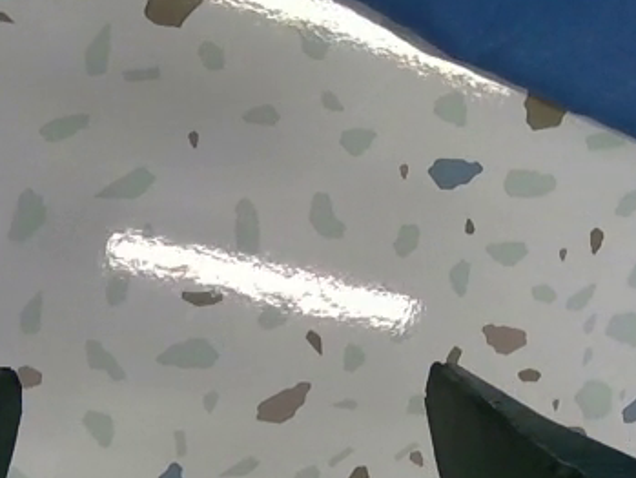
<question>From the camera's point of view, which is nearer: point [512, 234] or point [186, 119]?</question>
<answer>point [186, 119]</answer>
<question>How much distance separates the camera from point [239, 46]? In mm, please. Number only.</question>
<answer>216</answer>
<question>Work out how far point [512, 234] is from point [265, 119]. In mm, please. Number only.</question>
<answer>103</answer>
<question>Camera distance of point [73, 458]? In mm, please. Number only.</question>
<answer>243</answer>
